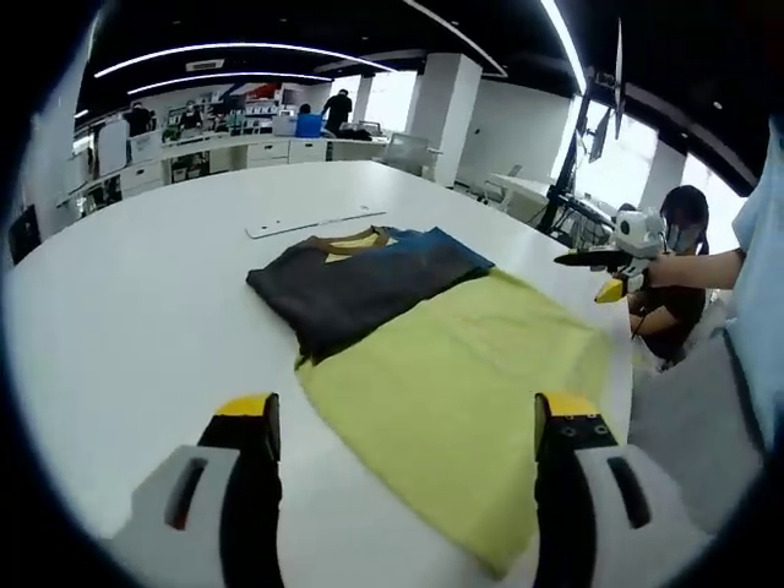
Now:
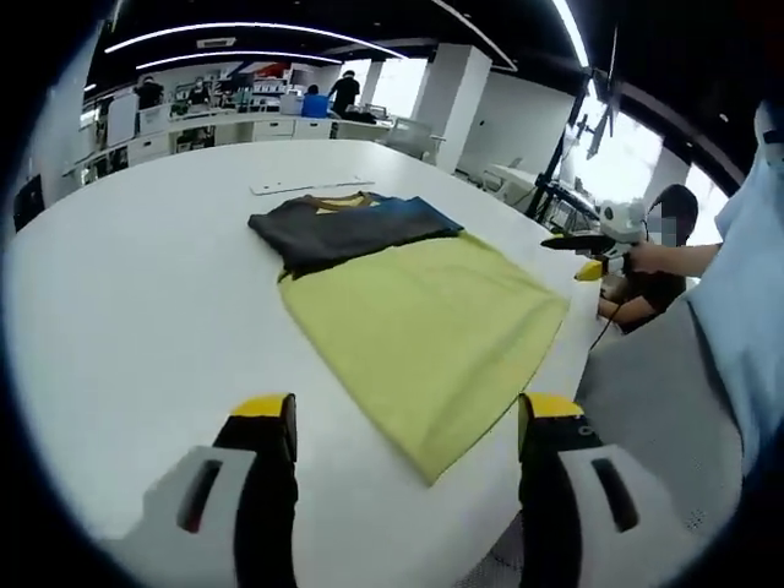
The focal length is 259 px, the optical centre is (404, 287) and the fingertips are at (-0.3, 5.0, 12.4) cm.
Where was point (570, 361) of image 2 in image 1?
[618, 406]
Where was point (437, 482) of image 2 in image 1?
[506, 577]
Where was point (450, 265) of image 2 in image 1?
[485, 312]
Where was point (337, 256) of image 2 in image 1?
[361, 326]
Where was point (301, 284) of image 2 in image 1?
[324, 370]
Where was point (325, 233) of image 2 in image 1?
[341, 291]
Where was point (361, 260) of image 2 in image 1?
[390, 324]
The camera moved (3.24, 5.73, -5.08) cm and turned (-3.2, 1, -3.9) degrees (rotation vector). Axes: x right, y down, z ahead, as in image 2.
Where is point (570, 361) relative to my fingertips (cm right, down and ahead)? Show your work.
Match in image 1: (618, 406)
Lens distortion: too large to triangulate
Depth ~ 27.4 cm
Right of the camera ~ 21.4 cm
Down from the camera ~ 9.6 cm
From the fingertips = (right, down, depth) - fingertips = (21.4, 9.6, 27.4) - (-0.3, 5.0, 12.4) = (21.7, 4.6, 15.0) cm
Between the fingers? no
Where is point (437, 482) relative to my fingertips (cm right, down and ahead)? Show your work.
Match in image 1: (506, 577)
Lens distortion: too large to triangulate
Depth ~ 14.3 cm
Right of the camera ~ 2.4 cm
Down from the camera ~ 13.7 cm
From the fingertips = (right, down, depth) - fingertips = (2.4, 13.7, 14.3) - (-0.3, 5.0, 12.4) = (2.7, 8.7, 1.9) cm
Between the fingers? no
